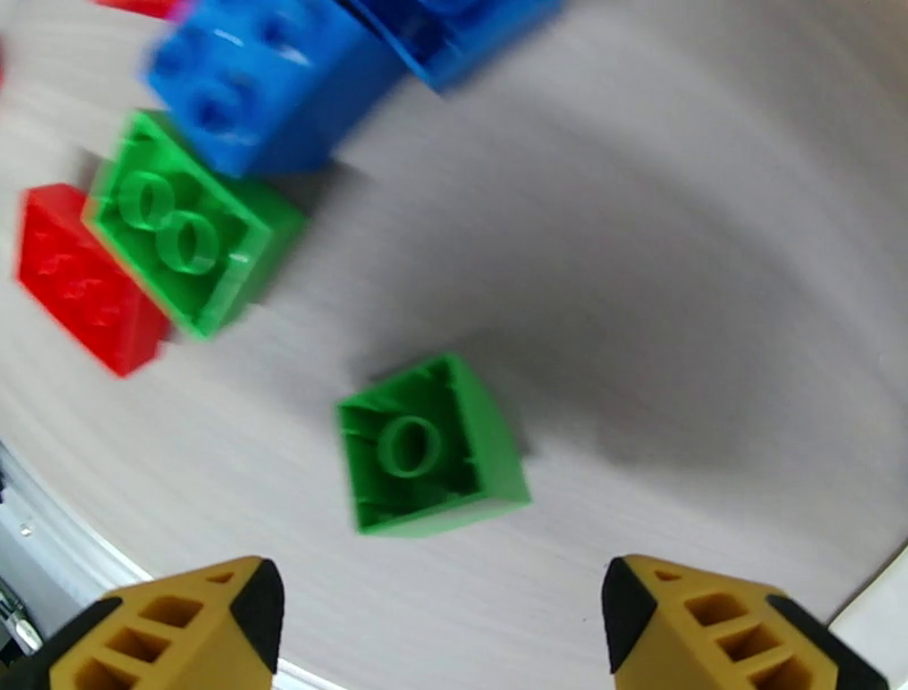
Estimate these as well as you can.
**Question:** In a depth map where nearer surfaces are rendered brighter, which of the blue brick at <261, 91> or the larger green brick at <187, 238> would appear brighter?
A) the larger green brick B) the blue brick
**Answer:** B)

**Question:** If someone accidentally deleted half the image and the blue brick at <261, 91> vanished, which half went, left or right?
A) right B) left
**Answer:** B)

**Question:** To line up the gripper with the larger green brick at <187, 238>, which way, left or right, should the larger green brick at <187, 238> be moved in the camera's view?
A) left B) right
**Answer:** B)

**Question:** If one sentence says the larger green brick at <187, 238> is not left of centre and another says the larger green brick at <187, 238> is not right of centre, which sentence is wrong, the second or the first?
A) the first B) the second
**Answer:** A)

